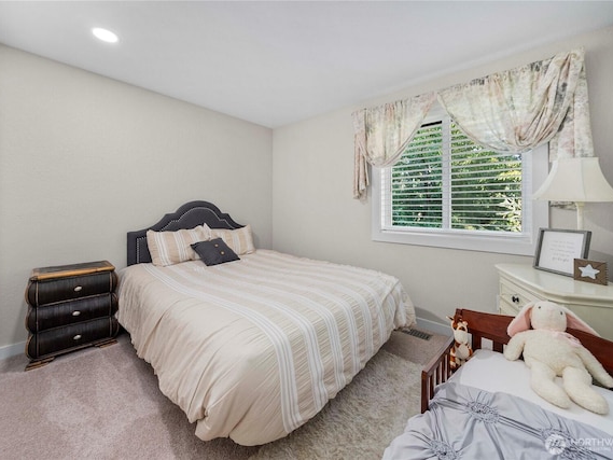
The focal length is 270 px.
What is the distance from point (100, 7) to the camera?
5.61ft

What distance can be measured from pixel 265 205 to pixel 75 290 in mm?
2548

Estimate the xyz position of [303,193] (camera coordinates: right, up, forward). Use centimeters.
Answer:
(-6, 52, 384)

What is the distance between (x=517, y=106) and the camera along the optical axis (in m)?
2.19

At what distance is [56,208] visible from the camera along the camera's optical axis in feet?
7.69

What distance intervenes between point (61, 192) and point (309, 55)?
8.21 ft

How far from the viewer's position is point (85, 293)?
2.17m

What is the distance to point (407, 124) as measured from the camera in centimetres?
277

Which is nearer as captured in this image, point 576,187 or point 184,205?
point 576,187

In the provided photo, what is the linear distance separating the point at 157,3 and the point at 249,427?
247cm

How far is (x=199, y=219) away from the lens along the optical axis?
3320 millimetres

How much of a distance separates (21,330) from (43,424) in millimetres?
1193

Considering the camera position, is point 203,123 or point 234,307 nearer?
point 234,307

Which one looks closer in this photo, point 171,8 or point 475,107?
point 171,8

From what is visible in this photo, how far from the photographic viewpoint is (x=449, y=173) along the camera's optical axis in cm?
269

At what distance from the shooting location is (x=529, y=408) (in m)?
0.88

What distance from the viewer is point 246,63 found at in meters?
2.37

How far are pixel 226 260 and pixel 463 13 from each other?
283 cm

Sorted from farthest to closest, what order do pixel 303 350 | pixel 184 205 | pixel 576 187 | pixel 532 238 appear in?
1. pixel 184 205
2. pixel 532 238
3. pixel 576 187
4. pixel 303 350

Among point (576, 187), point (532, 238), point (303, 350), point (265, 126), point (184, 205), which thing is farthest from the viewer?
point (265, 126)

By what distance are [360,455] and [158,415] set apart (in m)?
1.17

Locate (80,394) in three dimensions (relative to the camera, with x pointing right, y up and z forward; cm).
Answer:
(-149, -108, 173)

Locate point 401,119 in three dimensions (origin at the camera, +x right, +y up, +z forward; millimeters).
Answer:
(967, 1140, 2807)
